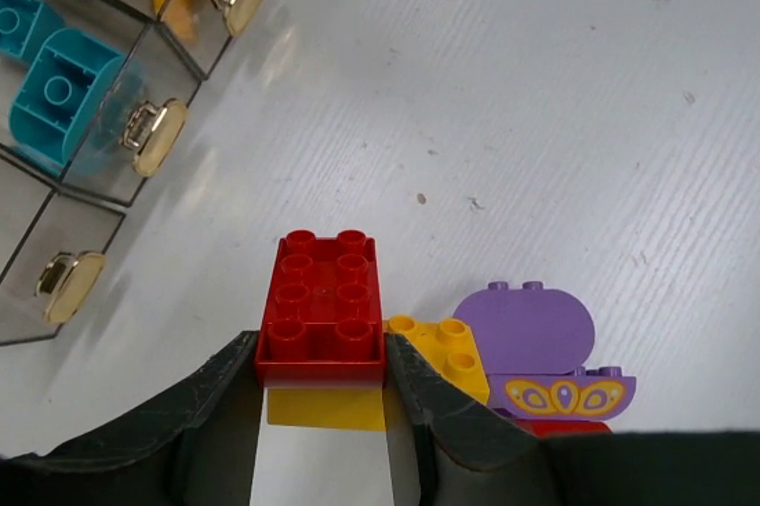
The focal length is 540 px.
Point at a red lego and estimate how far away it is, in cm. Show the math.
Location: (320, 339)
Edge pixels: (265, 309), (380, 309)
Apparent span = 380 - 265 = 115 px
Physical span ≈ 3.0 cm
Depth = focal length × physical span / apparent span = 540 × 3.0 / 115 = 14.1 cm
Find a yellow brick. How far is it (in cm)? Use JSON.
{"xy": [446, 342], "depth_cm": 16.6}
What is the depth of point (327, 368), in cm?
12.6
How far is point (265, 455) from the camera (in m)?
0.279
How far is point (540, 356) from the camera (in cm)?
23.4
